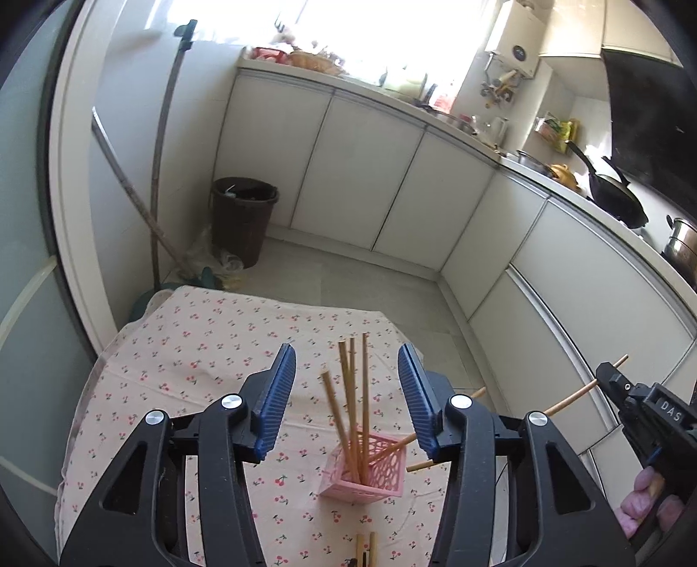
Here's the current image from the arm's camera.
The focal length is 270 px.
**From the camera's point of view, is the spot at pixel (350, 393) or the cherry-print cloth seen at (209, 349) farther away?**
the cherry-print cloth seen at (209, 349)

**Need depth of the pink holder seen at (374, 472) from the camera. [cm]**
30.8 cm

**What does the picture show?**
A kitchen with pale cabinets, seen from above a table with a patterned cloth and a pink container of sticks, with black gripper jaws in the foreground.

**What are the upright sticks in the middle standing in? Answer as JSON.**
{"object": "upright sticks", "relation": "in", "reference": "pink container"}

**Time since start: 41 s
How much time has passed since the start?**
41 s

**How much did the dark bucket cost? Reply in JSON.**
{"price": null, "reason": "can't tell from the photo"}

